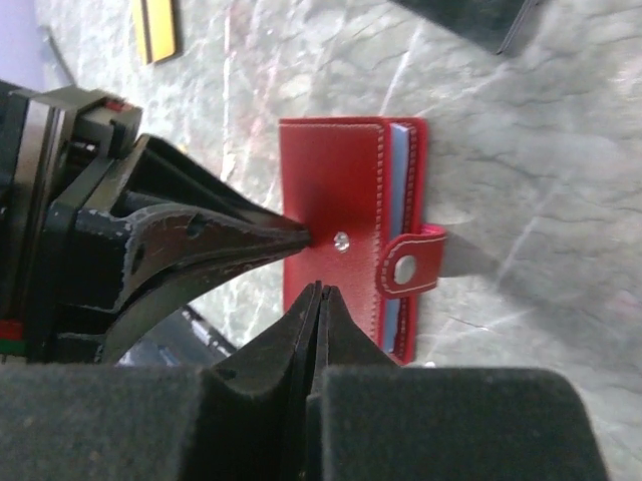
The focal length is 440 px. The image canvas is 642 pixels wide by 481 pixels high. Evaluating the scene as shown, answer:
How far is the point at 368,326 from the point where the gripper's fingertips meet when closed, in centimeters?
4.0

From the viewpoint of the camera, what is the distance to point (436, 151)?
0.162 meters

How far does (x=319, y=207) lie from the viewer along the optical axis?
0.190 meters

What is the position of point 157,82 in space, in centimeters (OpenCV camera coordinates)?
(-12.6, -12.2, 33.9)

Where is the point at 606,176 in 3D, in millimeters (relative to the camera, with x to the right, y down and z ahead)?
(82, -18, 121)

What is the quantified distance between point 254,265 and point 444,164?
8.3 cm

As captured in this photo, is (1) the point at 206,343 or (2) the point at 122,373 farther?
(1) the point at 206,343

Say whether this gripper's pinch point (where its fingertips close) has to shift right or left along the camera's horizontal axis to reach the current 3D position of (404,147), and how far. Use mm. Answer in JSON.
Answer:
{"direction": "right", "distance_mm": 30}

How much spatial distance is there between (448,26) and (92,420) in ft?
0.499

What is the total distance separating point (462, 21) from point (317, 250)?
107 mm

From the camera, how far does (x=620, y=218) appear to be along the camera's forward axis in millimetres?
120

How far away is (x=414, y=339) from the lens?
184mm

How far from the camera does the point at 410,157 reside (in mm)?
160

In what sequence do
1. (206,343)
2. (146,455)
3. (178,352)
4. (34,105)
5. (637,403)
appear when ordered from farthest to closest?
1. (178,352)
2. (206,343)
3. (637,403)
4. (34,105)
5. (146,455)

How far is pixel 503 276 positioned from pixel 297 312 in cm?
7.9

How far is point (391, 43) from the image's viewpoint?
169 millimetres

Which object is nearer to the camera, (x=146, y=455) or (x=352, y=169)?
(x=146, y=455)

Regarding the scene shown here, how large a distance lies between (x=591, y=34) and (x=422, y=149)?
63mm

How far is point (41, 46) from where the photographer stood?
591 millimetres

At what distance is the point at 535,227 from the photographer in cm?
13.8

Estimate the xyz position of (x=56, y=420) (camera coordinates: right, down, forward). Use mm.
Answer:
(-19, 13, 31)

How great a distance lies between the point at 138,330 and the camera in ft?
0.428

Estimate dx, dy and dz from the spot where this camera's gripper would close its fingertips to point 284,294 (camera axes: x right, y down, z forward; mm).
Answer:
(-19, 10, 76)

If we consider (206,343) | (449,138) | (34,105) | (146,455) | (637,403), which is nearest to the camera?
(146,455)

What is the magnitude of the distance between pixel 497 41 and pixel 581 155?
0.143 feet

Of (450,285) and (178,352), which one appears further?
(178,352)

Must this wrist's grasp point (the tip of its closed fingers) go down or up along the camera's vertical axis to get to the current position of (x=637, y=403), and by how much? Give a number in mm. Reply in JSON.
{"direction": "down", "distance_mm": 30}
